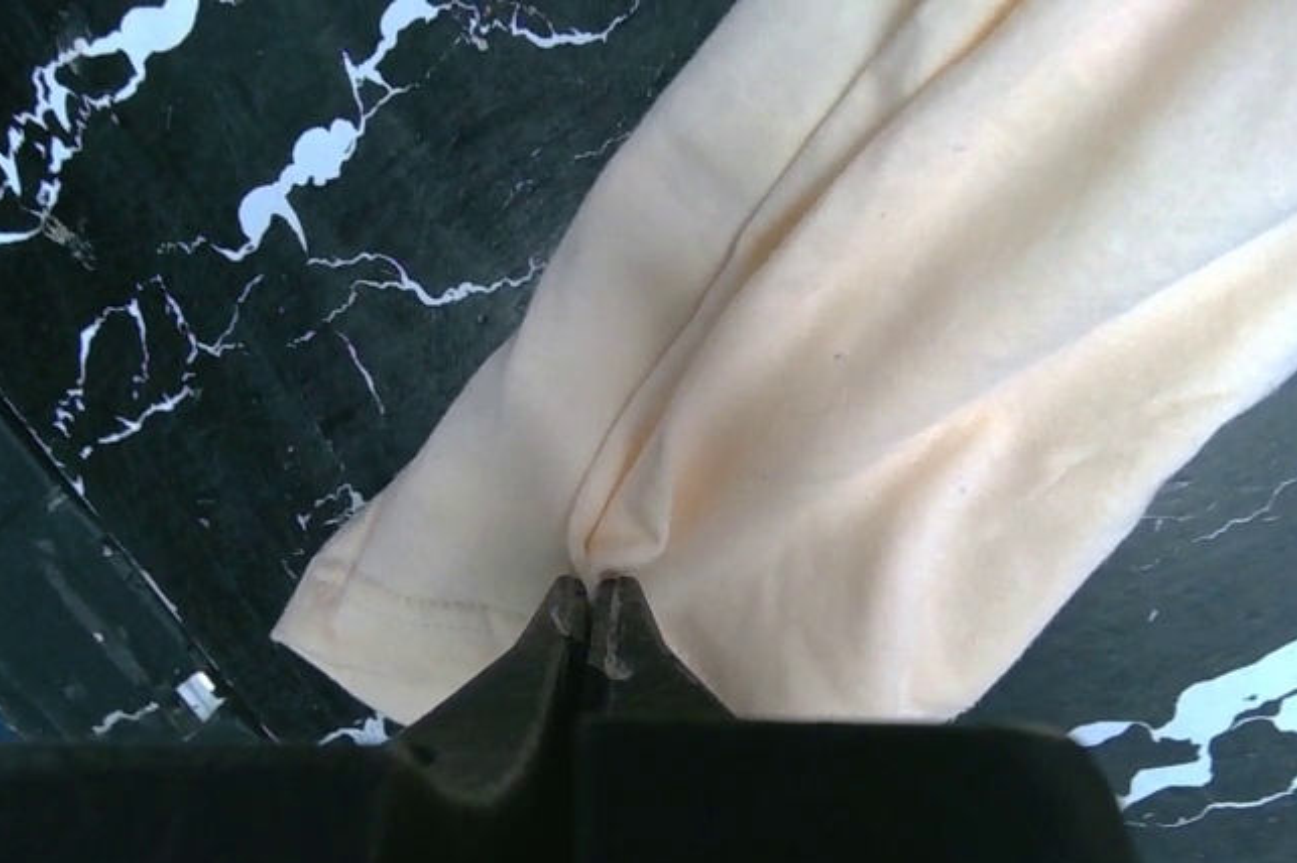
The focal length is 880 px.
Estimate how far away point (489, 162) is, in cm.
14.3
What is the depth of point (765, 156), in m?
0.128
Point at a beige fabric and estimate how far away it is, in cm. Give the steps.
Pixel: (981, 230)
Endpoints: (662, 98), (1111, 547)
Apparent span = sqrt((1111 - 662)^2 + (547 - 98)^2) = 635 px
True span ≈ 9.5 cm
Distance from the camera = focal length * true span / apparent span = 880 * 9.5 / 635 = 13.2 cm
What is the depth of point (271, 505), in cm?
17.5
